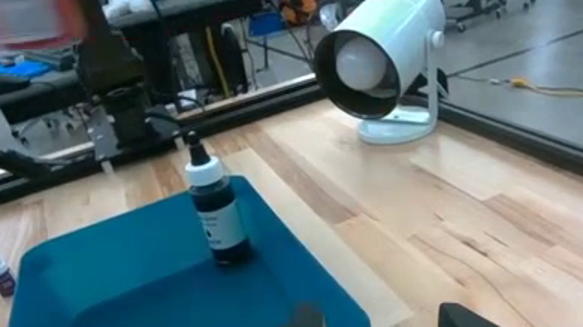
- For someone standing across from the camera and looking straight back at it, is the big white cylinder near (x=378, y=48) to the left or right of the dark bottle near (x=213, y=211)?
A. left
B. right
- A
- Poking the dark bottle near (x=213, y=211) so it drifts away from the big white cylinder near (x=378, y=48): right or left side, as the camera sees it?
A. left
B. right
- B
